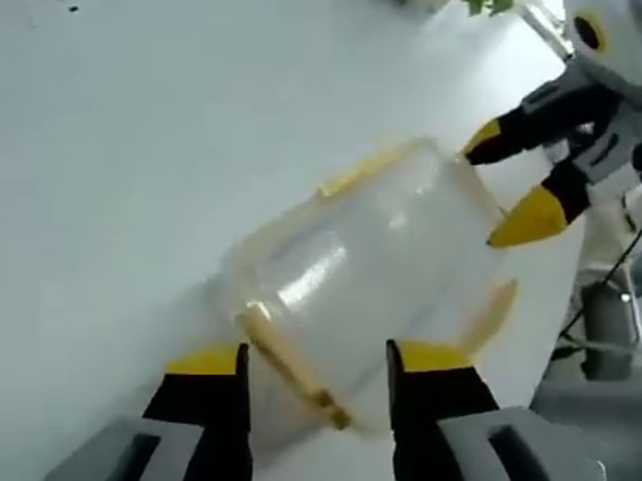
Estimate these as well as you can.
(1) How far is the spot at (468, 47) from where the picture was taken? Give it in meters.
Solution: Maybe 0.52 meters.
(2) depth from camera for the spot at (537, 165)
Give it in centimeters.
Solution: That's 43 centimeters.
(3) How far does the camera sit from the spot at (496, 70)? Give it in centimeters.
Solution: I'd say 53 centimeters.
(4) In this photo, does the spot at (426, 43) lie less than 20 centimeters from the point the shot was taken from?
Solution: No.
